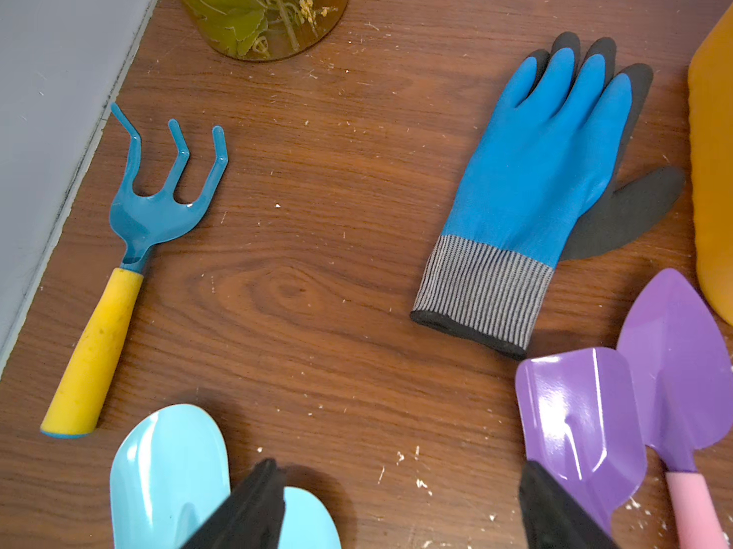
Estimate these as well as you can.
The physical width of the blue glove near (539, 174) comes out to 84 mm.
